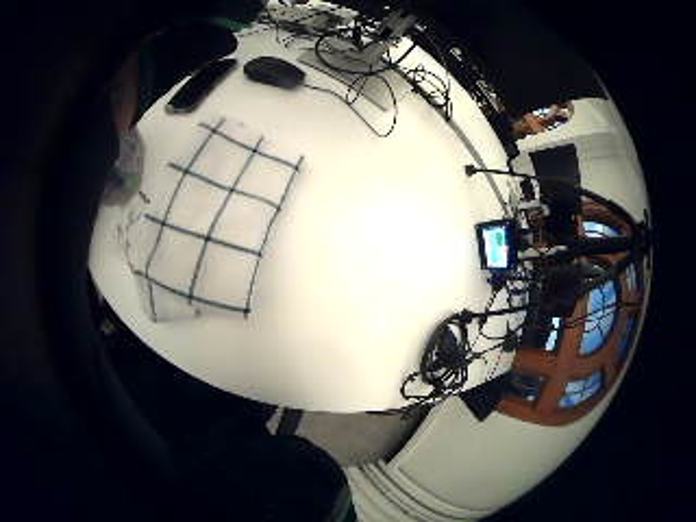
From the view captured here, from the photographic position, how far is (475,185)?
417 millimetres

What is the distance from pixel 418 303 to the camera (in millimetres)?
276

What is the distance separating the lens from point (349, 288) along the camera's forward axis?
0.22 metres

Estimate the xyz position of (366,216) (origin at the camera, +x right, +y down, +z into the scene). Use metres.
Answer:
(0.020, -0.051, 0.237)

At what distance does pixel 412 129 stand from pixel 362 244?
300mm

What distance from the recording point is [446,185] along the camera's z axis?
1.112 ft

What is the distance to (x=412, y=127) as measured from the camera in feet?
1.00

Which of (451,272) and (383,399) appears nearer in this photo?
(383,399)

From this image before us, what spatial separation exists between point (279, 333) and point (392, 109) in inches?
18.09

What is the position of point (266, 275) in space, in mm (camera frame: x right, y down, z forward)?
(-100, 28, 176)

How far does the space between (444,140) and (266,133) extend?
0.44 meters

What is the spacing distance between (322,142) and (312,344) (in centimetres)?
28.3

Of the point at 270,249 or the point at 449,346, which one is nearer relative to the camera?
the point at 270,249

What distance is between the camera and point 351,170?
9.07 inches

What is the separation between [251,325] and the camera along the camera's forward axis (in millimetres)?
162

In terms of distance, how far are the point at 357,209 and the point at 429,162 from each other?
0.23m

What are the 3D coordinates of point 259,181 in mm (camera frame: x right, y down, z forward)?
(-108, -81, 166)

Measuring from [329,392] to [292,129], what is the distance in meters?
0.39

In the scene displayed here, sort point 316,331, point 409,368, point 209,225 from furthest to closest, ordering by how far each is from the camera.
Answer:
point 409,368, point 316,331, point 209,225

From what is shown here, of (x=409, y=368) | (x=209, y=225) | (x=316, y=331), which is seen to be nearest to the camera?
(x=209, y=225)

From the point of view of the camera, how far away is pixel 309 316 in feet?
0.64

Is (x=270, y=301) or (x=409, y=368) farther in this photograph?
(x=409, y=368)

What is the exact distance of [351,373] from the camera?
21.2cm
